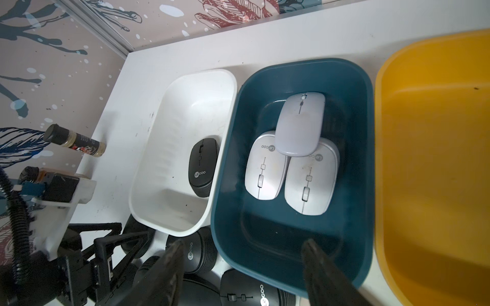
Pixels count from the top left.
From the wrist cam's viewpoint, getting the tool on the yellow bin at (432, 81) means going up.
To be level with the white mouse at (312, 170), the gripper must still advance 12 cm.
The yellow bin at (432, 81) is positioned to the gripper's right.
The forward distance from the fingertips along the gripper's axis to the yellow bin at (432, 81) is 16 cm.
